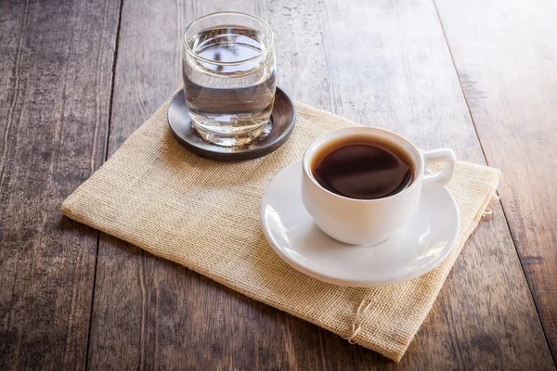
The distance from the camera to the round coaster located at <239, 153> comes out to 75 cm.
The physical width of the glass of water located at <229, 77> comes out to 7 cm.
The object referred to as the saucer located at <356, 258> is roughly 13 cm long.
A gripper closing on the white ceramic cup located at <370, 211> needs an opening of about 8 cm.
